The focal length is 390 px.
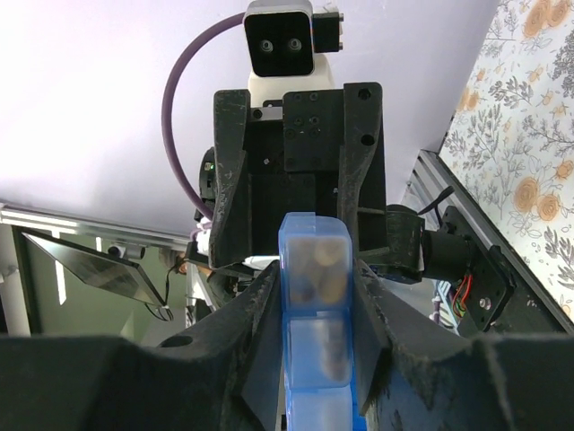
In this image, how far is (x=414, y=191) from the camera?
734 millimetres

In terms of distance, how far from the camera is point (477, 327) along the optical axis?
1.426 feet

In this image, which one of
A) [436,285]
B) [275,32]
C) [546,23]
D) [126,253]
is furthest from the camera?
[126,253]

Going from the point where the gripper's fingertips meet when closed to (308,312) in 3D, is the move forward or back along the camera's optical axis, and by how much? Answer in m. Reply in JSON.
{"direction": "back", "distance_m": 0.026}

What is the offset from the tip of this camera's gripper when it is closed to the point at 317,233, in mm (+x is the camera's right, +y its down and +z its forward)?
(-2, -14, -27)

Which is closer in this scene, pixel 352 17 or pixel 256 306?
pixel 256 306

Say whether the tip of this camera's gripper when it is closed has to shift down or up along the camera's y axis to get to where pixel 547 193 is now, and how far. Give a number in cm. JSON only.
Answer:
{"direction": "up", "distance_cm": 4.2}

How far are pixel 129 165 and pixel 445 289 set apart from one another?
2.034ft

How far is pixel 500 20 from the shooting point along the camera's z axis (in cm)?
52.3

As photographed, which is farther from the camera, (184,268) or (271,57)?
(184,268)

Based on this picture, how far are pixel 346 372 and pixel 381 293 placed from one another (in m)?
0.04

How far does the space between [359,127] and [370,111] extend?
13 millimetres

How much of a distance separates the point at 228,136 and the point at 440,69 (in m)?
0.58

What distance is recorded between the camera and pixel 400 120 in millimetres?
721

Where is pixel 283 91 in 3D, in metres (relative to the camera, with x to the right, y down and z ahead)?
(-0.002, -0.083, 0.263)

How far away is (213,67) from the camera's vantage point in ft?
2.27

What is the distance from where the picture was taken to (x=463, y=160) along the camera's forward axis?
22.14 inches

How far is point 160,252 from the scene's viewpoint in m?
0.89

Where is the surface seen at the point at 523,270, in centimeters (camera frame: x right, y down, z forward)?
(25.0, 5.9, 38.8)

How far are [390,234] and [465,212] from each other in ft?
0.51

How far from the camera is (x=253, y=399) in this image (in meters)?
0.07

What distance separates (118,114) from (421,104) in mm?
555

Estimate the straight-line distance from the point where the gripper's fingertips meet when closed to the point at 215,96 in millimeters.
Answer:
140

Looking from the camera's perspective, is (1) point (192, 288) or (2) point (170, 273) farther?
(2) point (170, 273)

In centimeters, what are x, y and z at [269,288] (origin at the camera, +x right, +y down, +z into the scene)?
(-0.5, 2.1, 11.1)

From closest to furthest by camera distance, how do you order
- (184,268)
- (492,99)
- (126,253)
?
(492,99) → (126,253) → (184,268)

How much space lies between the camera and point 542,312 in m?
0.35
